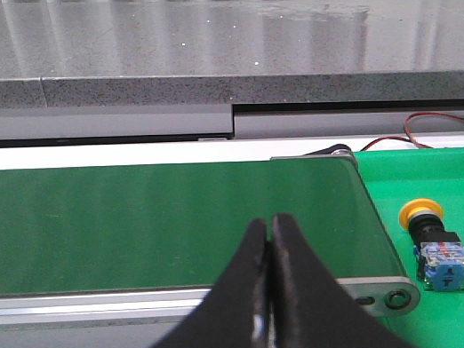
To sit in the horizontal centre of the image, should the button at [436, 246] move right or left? Left
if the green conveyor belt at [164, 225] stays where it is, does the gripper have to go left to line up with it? Yes
